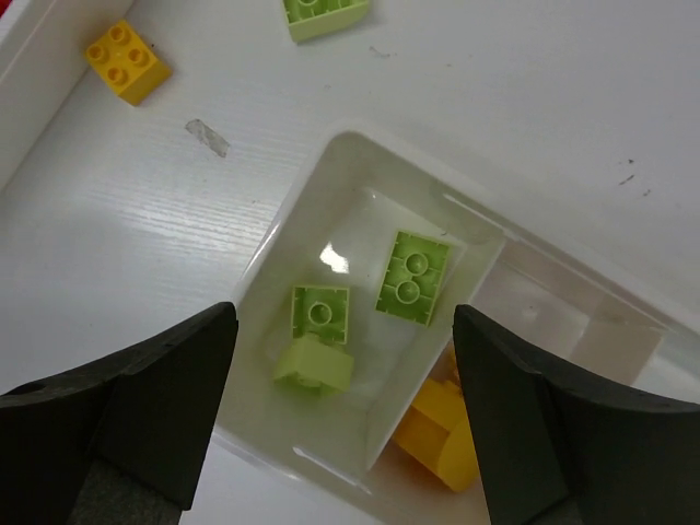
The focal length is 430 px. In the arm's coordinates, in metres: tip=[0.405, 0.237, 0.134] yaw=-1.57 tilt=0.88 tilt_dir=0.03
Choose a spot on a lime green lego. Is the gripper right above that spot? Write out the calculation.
Lime green lego: pixel (417, 267)
Going straight down, the gripper lands at: (358, 292)
Offset right in the picture ≈ 0.033 m
Offset up in the picture ≈ 0.016 m
Picture right, in the arm's axes = (cos(yaw), sin(yaw)) = (cos(-1.57), sin(-1.57)) = (0.001, -1.000)
Picture up, in the arm's axes = (-sin(yaw), cos(yaw)) = (1.000, 0.001)
Move = offset right × picture right + offset up × picture up = 0.033 × (0.001, -1.000) + 0.016 × (1.000, 0.001) = (0.016, -0.033) m
Target = tip + move = (0.405, 0.237) + (0.016, -0.033) = (0.421, 0.204) m
Distance to move = √(0.016² + (-0.033)²) = 0.037 m
Lined up (within 0.02 m)? 0.037 ≥ 0.02, so no
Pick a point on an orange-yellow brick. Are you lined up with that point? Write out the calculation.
Orange-yellow brick: pixel (120, 57)
Going straight down, the gripper lands at: (358, 292)
Offset right in the picture ≈ -0.135 m
Offset up in the picture ≈ 0.135 m
Picture right, in the arm's axes = (cos(yaw), sin(yaw)) = (cos(-1.57), sin(-1.57)) = (0.001, -1.000)
Picture up, in the arm's axes = (-sin(yaw), cos(yaw)) = (1.000, 0.001)
Move = offset right × picture right + offset up × picture up = -0.135 × (0.001, -1.000) + 0.135 × (1.000, 0.001) = (0.135, 0.135) m
Target = tip + move = (0.405, 0.237) + (0.135, 0.135) = (0.540, 0.372) m
Distance to move = √(0.135² + 0.135²) = 0.191 m
Lined up (within 0.02 m)? 0.191 ≥ 0.02, so no
